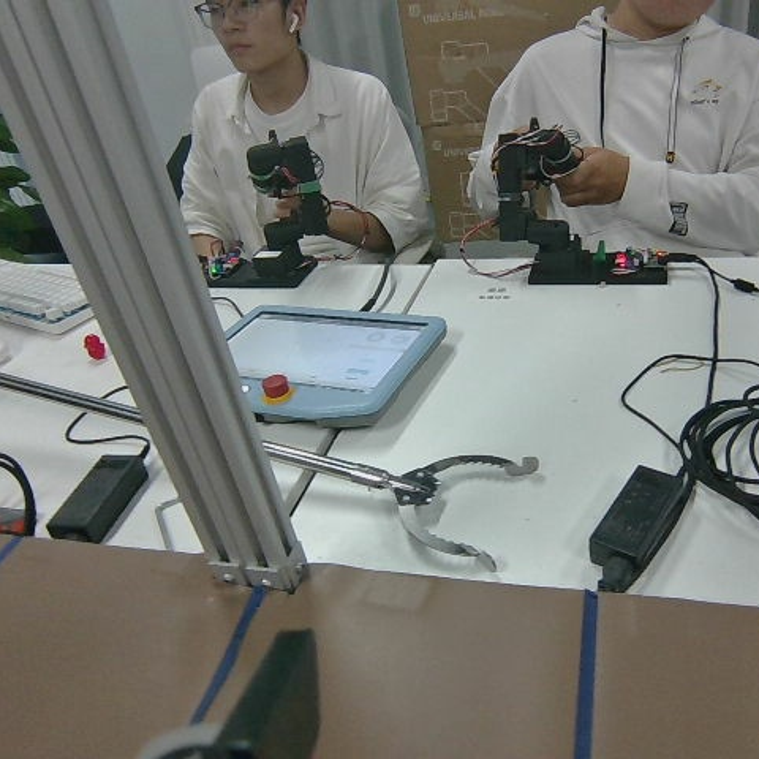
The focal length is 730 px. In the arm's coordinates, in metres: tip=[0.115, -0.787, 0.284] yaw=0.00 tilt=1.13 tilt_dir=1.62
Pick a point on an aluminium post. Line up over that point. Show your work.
Aluminium post: at (149, 317)
Where the gripper would land: below the picture
Error right in the picture ≈ -0.204 m
Error up in the picture ≈ 0.266 m
Picture right, in the arm's axes = (cos(yaw), sin(yaw)) = (cos(0.00), sin(0.00)) = (1.000, 0.000)
Picture up, in the arm's axes = (-sin(yaw), cos(yaw)) = (0.000, 1.000)
Move = error right × picture right + error up × picture up = -0.204 × (1.000, 0.000) + 0.266 × (0.000, 1.000) = (-0.204, 0.266) m
Goal = tip + move = (0.115, -0.787) + (-0.204, 0.266) = (-0.089, -0.521) m
Length of the move = √((-0.204)² + 0.266²) = 0.335 m
Already lined up (within 0.02 m)? 0.335 ≥ 0.02, so no
